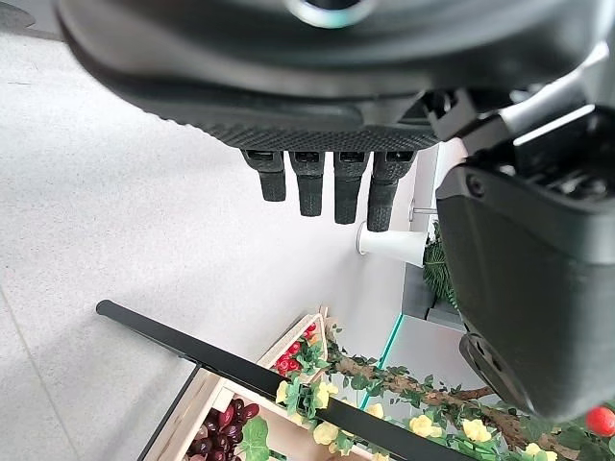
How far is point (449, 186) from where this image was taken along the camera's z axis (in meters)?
0.07

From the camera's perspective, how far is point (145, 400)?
2.390ft

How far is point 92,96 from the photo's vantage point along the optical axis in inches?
22.06

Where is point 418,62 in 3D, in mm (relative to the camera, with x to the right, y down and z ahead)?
(14, -27, 44)

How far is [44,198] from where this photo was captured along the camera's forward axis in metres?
0.51

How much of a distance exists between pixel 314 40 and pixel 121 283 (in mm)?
764

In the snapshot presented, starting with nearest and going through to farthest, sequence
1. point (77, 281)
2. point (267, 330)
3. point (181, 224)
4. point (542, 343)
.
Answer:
point (542, 343)
point (77, 281)
point (181, 224)
point (267, 330)

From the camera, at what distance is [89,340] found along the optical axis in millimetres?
600

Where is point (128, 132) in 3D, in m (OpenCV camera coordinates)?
(-0.417, -0.233, 0.626)

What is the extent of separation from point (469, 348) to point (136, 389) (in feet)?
2.80

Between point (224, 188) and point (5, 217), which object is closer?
point (5, 217)

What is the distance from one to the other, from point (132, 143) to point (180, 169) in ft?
0.42

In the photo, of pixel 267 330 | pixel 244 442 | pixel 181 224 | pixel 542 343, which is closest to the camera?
pixel 542 343

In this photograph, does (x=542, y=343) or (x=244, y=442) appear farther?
(x=244, y=442)

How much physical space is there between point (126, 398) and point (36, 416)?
17.6 centimetres

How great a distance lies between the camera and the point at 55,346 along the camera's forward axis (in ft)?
1.80

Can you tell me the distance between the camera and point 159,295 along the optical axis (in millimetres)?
738

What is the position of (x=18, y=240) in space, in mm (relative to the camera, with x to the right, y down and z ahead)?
(-514, 1, 487)

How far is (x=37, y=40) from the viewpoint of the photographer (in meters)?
0.47

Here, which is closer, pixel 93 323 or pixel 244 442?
pixel 244 442

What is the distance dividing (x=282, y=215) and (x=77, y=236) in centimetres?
71.1

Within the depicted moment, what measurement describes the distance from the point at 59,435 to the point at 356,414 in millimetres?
619

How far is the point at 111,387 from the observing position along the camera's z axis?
650 millimetres
